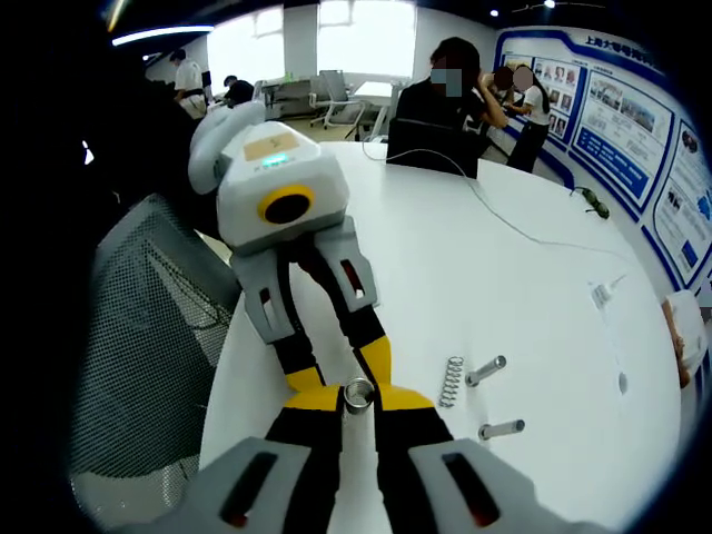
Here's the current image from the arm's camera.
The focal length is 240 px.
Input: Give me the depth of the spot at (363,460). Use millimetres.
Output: The spot at (363,460) sits about 157 millimetres away.
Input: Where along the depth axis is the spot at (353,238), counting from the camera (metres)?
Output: Looks like 0.156 metres.
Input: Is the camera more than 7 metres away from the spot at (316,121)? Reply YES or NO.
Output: NO
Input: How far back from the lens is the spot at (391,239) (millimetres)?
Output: About 333 millimetres.
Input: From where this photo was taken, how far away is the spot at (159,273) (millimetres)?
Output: I'd say 182 millimetres.
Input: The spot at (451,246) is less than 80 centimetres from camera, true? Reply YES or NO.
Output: YES
